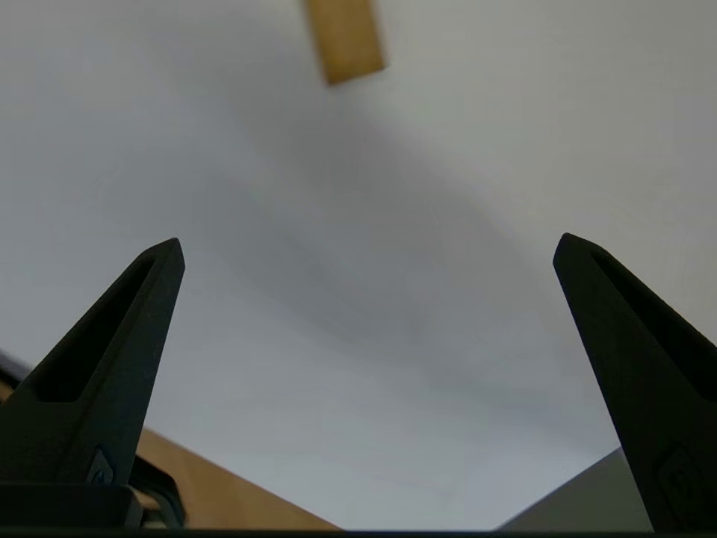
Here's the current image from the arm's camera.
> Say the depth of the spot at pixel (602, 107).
40.3 centimetres
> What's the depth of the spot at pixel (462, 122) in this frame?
36.3 centimetres
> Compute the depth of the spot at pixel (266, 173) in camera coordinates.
32.1 centimetres
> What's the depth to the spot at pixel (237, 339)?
35.5 centimetres
